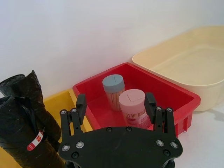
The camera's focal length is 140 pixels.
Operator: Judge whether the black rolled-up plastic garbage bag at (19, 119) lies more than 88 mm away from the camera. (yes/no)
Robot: Yes.
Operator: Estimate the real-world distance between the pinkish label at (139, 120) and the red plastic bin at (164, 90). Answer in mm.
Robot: 92
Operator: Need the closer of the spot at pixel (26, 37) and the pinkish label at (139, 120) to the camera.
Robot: pinkish label at (139, 120)
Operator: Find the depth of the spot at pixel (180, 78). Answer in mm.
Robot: 404
